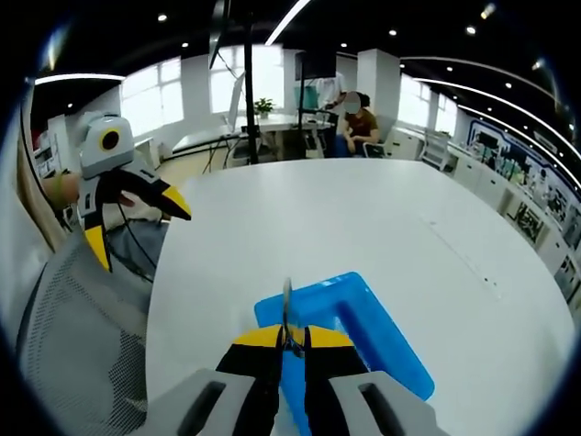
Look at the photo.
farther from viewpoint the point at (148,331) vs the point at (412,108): point at (412,108)
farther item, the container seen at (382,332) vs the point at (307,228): point at (307,228)
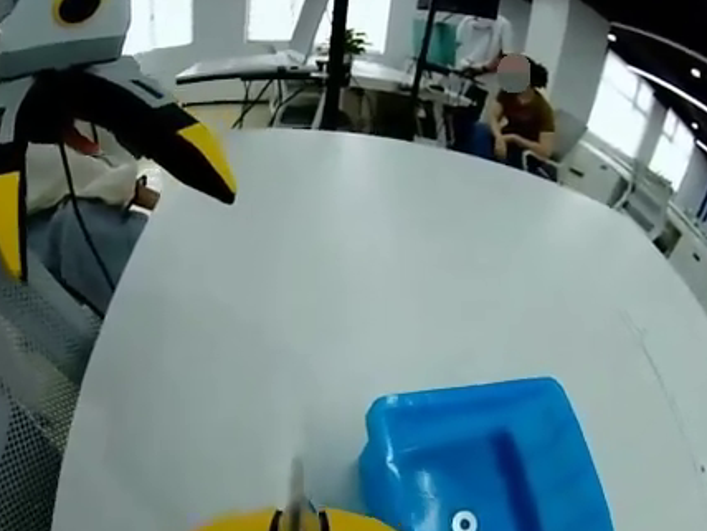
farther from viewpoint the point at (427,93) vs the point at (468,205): point at (427,93)
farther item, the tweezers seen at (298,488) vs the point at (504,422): point at (504,422)
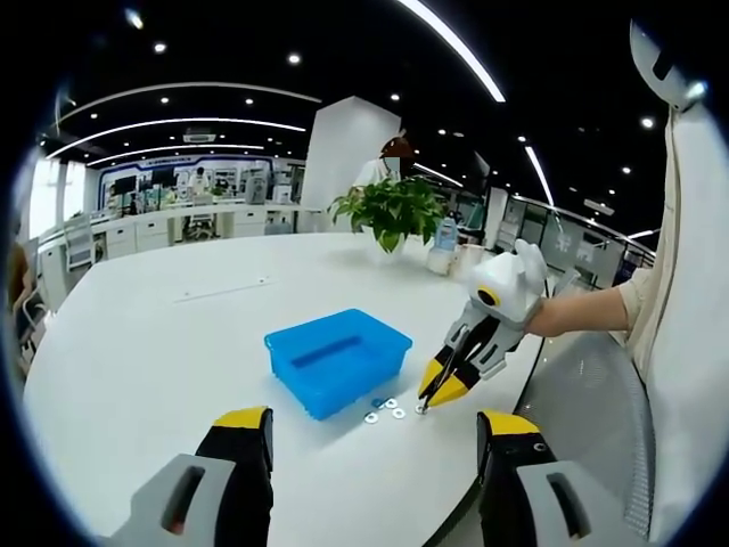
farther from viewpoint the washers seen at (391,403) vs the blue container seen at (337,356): blue container
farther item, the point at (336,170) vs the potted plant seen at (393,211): point at (336,170)
